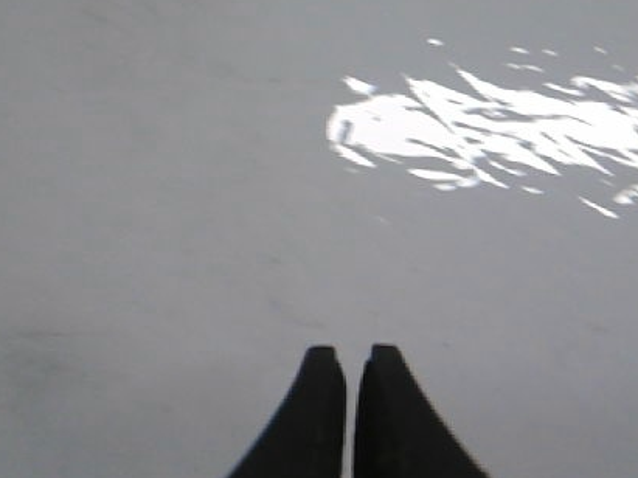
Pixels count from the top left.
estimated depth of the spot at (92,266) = 8 in.
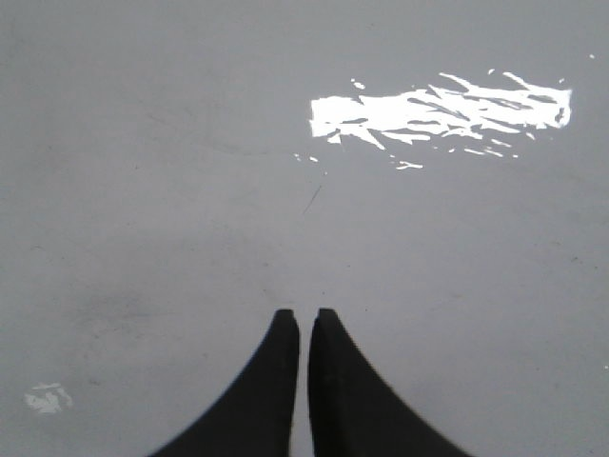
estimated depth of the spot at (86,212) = 9 in.
